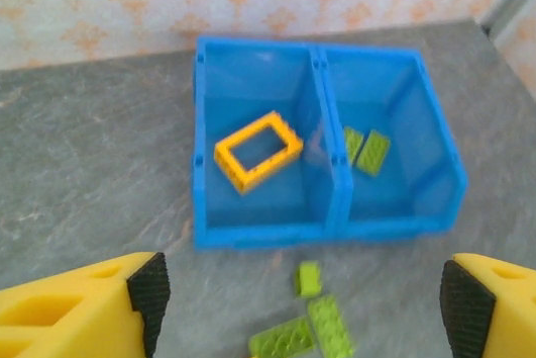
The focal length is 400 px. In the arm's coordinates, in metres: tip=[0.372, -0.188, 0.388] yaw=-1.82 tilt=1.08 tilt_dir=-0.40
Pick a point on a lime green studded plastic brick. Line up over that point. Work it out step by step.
Lime green studded plastic brick: pixel (334, 339)
Spot straight below the gripper: below the picture
Gap right in the picture ≈ 0.128 m
Gap up in the picture ≈ 0.026 m
Picture right, in the arm's axes = (cos(yaw), sin(yaw)) = (cos(-1.82), sin(-1.82)) = (-0.247, -0.969)
Picture up, in the arm's axes = (-sin(yaw), cos(yaw)) = (0.969, -0.247)
Move = gap right × picture right + gap up × picture up = 0.128 × (-0.247, -0.969) + 0.026 × (0.969, -0.247) = (-0.006, -0.130) m
Target = tip + move = (0.372, -0.188) + (-0.006, -0.130) = (0.366, -0.318) m
Length of the move = √((-0.006)² + (-0.130)²) = 0.130 m
Lined up already (within 0.02 m)? 0.130 ≥ 0.02, so no
